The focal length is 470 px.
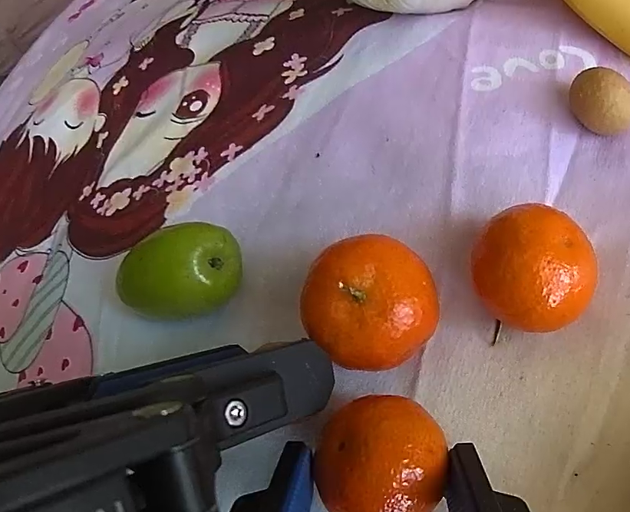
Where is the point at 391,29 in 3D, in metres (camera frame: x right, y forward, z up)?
(0.034, 0.210, 0.112)

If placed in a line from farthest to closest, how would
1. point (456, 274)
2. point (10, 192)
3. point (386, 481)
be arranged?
point (10, 192) > point (456, 274) > point (386, 481)

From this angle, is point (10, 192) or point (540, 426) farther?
point (10, 192)

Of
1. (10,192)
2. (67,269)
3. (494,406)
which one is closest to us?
(494,406)

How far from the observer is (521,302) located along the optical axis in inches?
4.49

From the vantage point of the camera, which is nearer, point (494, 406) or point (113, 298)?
point (494, 406)

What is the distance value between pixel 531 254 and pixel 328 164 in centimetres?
9.3

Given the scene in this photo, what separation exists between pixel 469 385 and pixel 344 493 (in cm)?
5.2

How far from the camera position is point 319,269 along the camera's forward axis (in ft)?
0.432

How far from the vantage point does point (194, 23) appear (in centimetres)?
27.3

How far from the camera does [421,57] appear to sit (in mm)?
190

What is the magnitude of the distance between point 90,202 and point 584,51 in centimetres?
25.7

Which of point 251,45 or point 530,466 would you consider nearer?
point 530,466

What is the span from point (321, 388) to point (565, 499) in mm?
75

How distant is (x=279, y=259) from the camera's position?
0.174m

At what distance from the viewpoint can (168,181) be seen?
22.2 centimetres

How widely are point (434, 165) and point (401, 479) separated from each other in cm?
10.9

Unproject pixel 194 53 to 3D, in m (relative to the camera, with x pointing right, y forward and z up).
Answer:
(-0.075, 0.263, 0.124)

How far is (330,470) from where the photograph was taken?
0.347ft

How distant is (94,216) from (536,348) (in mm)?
224

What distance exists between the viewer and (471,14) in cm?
19.3

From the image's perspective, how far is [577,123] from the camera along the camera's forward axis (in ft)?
0.491

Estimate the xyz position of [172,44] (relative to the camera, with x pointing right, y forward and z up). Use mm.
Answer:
(-93, 272, 137)
